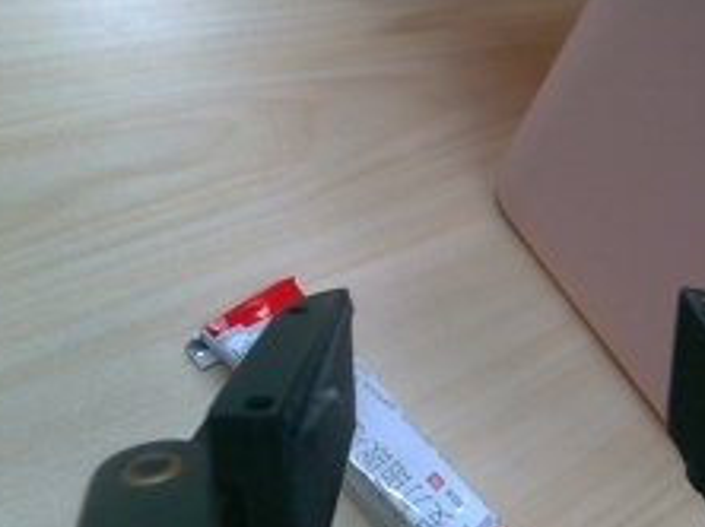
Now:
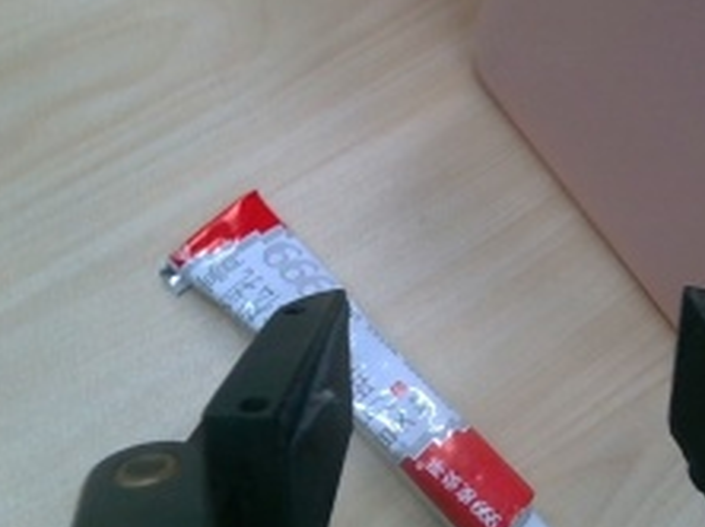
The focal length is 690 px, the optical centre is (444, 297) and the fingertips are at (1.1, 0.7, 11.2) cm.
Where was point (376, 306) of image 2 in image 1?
[407, 401]
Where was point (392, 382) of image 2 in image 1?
[428, 473]
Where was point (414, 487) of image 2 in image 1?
out of view
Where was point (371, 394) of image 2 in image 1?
[408, 483]
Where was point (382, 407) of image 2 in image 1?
[419, 498]
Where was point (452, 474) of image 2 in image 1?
out of view
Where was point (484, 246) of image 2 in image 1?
[505, 357]
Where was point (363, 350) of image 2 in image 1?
[399, 437]
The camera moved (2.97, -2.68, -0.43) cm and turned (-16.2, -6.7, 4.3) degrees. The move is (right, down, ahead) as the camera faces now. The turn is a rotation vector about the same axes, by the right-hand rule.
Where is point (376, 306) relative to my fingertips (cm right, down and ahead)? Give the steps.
In image 1: (407, 401)
Lens distortion: small
Corrected for the turn = (407, 401) rotated by (16.2, 6.7, -4.3) degrees = (489, 204)
Parallax in x = 489 − 376 = 113 px
Pixels from centre = 489 − 444 = 45 px
Depth = (focal length × move right − pixels from centre × move ahead) ÷ parallax = (690 × 2.97 − 45 × (-0.43)) ÷ 113 = (2049.3 − (-19.35)) ÷ 113 = 2068.65 ÷ 113 = 18.3 cm
Right of the camera = (x − centre x) × depth ÷ focal length = (376 − 444) × 18.3 ÷ 690 = -1.8 cm
Down from the camera = (y − centre y) × depth ÷ focal length = (306 − 297) × 18.3 ÷ 690 = 0.2 cm
From the fingertips = (right, down, depth) − fingertips = (-1.8, 0.2, 18.3) − (1.1, 0.7, 11.2) = (-2.9, -0.5, 7.1) cm
Between the fingers? no
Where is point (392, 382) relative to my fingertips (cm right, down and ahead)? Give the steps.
In image 1: (428, 473)
Lens distortion: small
Corrected for the turn = (428, 473) rotated by (16.2, 6.7, -4.3) degrees = (514, 272)
Parallax in x = 514 − 392 = 122 px
Pixels from centre = 514 − 444 = 70 px
Depth = (focal length × move right − pixels from centre × move ahead) ÷ parallax = (690 × 2.97 − 70 × (-0.43)) ÷ 122 = (2049.3 − (-30.1)) ÷ 122 = 2079.4 ÷ 122 = 17.0 cm
Right of the camera = (x − centre x) × depth ÷ focal length = (392 − 444) × 17.0 ÷ 690 = -1.3 cm
Down from the camera = (y − centre y) × depth ÷ focal length = (382 − 297) × 17.0 ÷ 690 = 2.1 cm
From the fingertips = (right, down, depth) − fingertips = (-1.3, 2.1, 17.0) − (1.1, 0.7, 11.2) = (-2.4, 1.4, 5.8) cm
Between the fingers? no
